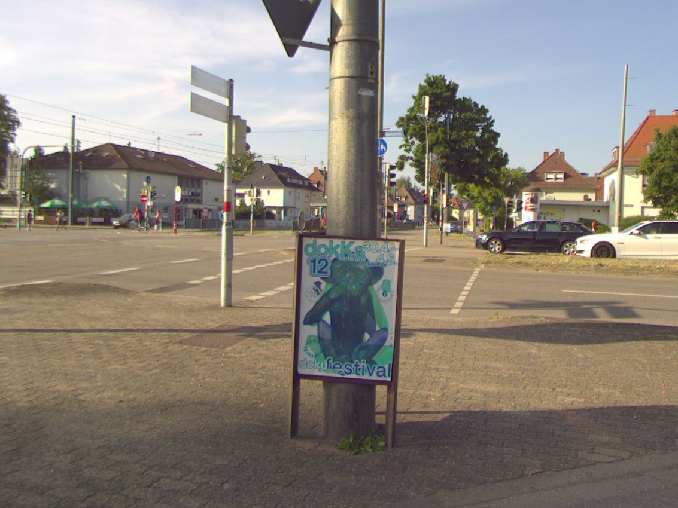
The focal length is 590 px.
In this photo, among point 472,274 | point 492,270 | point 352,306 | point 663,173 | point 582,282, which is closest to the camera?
point 352,306

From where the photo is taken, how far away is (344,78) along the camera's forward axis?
3775mm

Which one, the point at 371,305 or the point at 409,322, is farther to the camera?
the point at 409,322

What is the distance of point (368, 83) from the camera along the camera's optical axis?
3.76 meters

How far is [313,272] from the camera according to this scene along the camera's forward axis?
3711mm

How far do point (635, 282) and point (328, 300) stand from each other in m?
11.2

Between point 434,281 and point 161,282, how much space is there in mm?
5539

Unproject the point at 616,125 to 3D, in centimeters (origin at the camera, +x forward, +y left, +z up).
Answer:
(3832, -1840, 820)

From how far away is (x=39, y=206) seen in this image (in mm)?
65247

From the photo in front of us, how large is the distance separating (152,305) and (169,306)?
0.28 metres

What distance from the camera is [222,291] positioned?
9034mm

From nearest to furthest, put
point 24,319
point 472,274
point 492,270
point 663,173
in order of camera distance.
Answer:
point 24,319
point 472,274
point 492,270
point 663,173

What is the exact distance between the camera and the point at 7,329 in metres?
6.75

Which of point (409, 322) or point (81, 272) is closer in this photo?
point (409, 322)

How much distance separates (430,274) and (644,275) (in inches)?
209

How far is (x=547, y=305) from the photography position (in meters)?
9.85

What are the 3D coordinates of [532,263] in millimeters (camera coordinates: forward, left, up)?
(15837, -5232, -247)

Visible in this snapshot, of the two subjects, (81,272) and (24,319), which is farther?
(81,272)

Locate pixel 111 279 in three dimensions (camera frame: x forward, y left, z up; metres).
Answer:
(11.72, 4.48, -0.47)

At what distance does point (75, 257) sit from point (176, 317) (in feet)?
31.4

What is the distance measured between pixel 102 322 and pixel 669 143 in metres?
41.7

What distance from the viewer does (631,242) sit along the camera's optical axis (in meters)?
19.5

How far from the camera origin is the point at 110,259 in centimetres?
1550
